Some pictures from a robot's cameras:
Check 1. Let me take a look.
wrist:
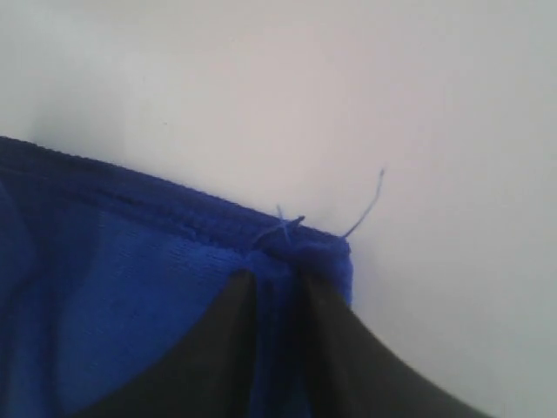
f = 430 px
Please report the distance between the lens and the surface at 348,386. It's about 0.067 m away.
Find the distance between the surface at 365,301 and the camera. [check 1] Around 0.122 m.
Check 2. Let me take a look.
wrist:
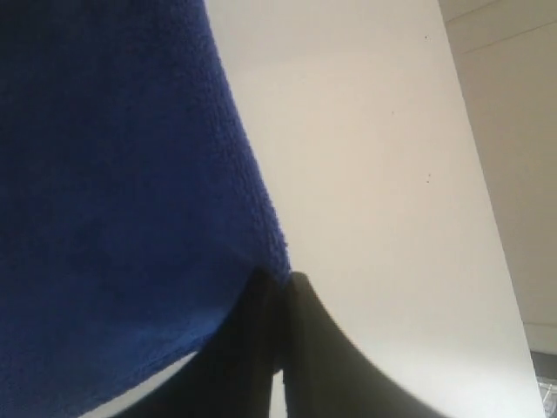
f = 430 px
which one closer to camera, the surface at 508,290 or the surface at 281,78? The nearer one is the surface at 281,78.
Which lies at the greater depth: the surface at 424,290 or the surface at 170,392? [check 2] The surface at 424,290 is the farther one.
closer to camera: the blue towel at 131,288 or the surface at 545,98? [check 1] The surface at 545,98 is nearer.
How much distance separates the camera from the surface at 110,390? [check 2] Depth: 0.146 m.
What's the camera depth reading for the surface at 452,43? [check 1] I'd say 0.121 m.
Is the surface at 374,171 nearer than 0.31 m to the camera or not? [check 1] Yes.
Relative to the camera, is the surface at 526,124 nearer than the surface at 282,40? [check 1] Yes.
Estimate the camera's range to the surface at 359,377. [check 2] Roughly 0.070 m.
